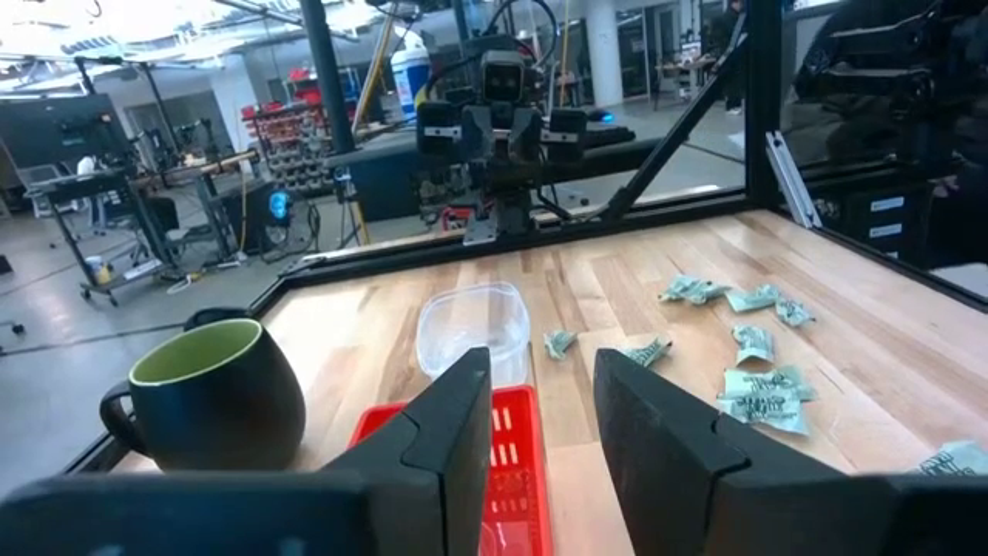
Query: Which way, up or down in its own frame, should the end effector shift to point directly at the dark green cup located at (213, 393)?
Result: Move the gripper down.
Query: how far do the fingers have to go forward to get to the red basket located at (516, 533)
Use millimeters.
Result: I'd say 86 millimeters.
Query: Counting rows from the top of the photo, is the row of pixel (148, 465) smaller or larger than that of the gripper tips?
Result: The row number is larger for pixel (148, 465).
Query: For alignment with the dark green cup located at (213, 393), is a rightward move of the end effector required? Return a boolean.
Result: False
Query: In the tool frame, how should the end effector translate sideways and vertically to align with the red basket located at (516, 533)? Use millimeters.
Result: Shift 2 millimeters to the left and 139 millimeters down.
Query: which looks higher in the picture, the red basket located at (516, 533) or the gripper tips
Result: The gripper tips are higher in the picture.
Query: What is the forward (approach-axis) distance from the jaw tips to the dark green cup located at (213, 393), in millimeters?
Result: About 166 millimeters, forward only.
